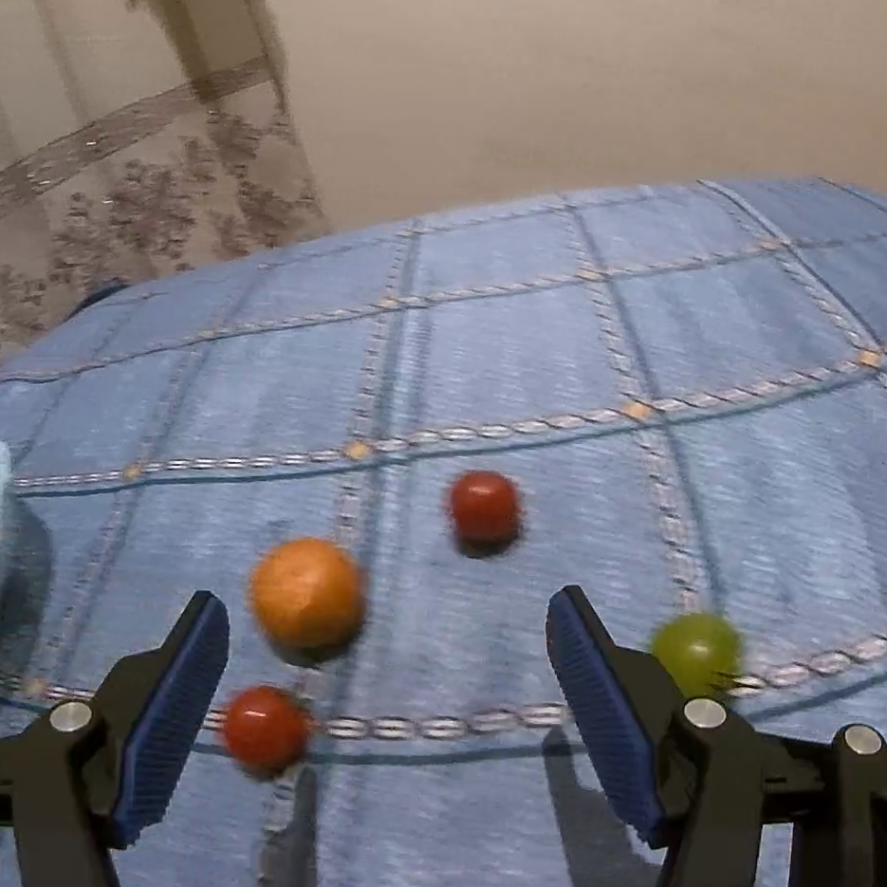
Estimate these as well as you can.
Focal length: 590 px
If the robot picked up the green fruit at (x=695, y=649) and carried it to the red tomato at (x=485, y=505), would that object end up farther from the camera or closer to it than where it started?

Farther.

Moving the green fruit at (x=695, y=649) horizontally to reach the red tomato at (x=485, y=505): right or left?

Left.

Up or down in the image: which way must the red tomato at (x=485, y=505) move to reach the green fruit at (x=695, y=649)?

Down.

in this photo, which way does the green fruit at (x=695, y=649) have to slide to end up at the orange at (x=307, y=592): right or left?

Left.

